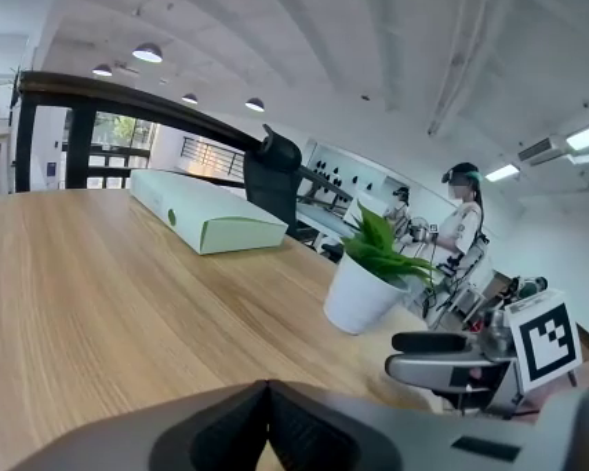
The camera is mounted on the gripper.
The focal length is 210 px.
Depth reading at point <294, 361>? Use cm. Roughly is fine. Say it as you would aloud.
nineteen centimetres
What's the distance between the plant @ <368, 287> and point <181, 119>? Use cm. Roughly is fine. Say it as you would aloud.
seventy-one centimetres
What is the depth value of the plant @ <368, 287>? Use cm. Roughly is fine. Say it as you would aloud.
twenty-five centimetres
